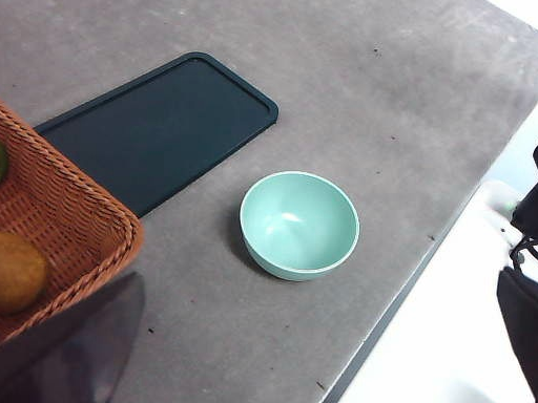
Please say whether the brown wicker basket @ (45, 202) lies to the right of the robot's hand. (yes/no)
no
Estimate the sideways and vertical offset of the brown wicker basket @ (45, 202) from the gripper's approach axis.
left: 26.5 centimeters, down: 11.9 centimeters
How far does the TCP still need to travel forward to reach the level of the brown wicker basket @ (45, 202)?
about 31.1 centimeters
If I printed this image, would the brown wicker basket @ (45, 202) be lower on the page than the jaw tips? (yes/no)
no
